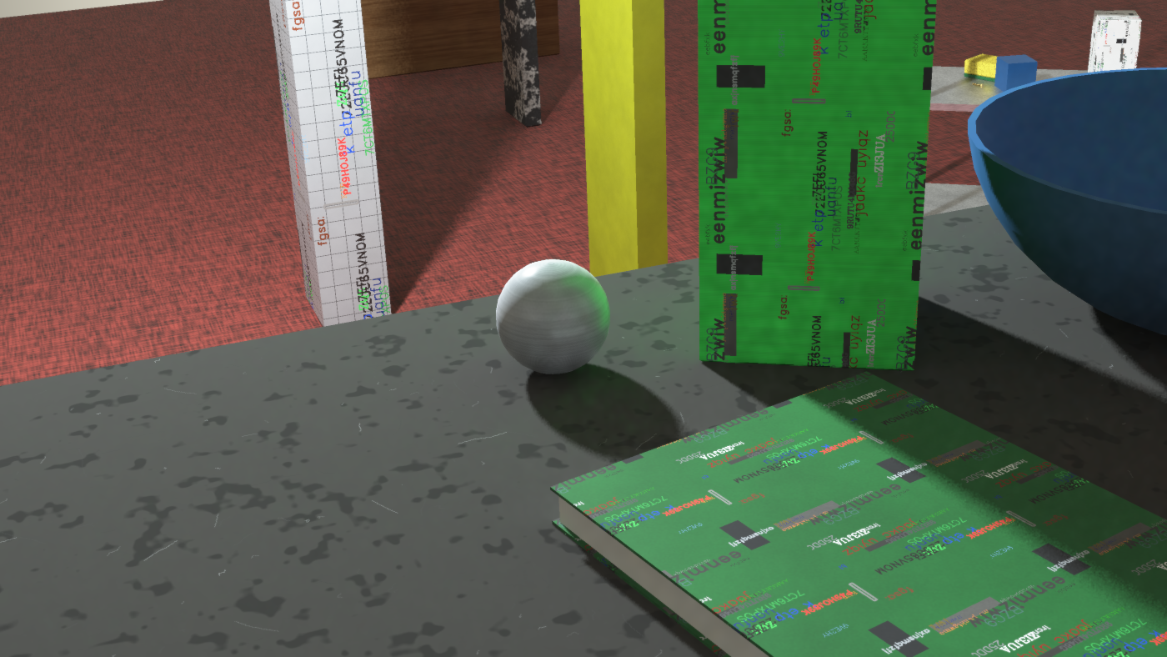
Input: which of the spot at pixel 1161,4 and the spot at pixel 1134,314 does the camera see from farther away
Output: The spot at pixel 1161,4.
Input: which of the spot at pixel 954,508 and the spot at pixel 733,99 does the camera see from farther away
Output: The spot at pixel 733,99.
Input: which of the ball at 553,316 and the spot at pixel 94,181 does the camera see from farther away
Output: The spot at pixel 94,181.
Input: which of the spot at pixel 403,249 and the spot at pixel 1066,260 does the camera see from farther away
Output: The spot at pixel 403,249.
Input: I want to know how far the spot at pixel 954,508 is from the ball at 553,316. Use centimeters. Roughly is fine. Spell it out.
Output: Fifteen centimetres.
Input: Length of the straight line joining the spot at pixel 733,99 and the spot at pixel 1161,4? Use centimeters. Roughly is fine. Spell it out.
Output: Four hundred three centimetres.
